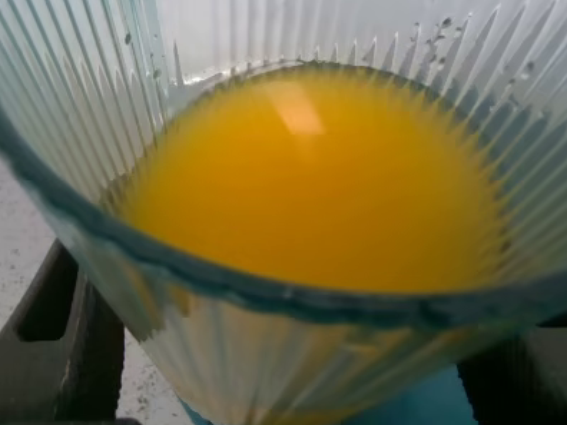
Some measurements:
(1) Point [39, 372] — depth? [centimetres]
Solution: 6.8 cm
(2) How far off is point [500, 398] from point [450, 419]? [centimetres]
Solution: 18.2 cm
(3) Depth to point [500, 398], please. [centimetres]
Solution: 8.6 cm
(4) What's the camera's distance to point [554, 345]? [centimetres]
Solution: 7.9 cm
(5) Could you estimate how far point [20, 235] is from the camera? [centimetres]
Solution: 37.0 cm
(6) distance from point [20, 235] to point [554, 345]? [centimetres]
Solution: 39.4 cm
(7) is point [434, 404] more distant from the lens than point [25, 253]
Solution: no
